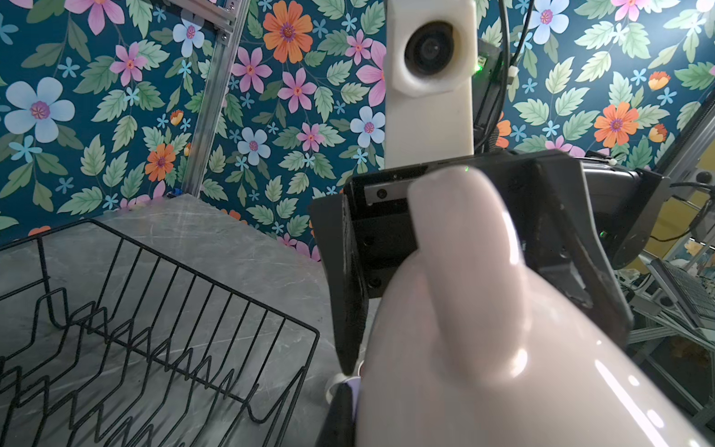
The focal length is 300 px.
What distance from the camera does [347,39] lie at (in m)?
0.690

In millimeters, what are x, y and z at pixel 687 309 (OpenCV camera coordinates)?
(658, 160, 577)

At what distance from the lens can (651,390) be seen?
55 millimetres

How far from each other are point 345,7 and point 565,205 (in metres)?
0.709

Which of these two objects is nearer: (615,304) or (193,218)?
(615,304)

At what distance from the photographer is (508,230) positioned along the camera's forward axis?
0.059 metres

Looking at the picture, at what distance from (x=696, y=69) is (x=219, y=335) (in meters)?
1.017

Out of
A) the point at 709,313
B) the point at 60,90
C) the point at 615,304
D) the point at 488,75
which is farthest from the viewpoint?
the point at 709,313

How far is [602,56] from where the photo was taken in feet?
2.016

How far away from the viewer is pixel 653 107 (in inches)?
24.58

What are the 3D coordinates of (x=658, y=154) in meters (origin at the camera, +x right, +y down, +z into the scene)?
(0.669, -0.143, 0.648)

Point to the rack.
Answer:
[139, 328]

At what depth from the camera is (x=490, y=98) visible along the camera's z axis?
22.7 centimetres

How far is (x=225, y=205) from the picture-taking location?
0.866 metres

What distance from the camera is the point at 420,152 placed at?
16.6 centimetres

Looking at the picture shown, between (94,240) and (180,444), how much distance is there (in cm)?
38.3

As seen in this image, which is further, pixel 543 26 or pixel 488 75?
pixel 543 26

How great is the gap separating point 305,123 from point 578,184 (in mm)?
703
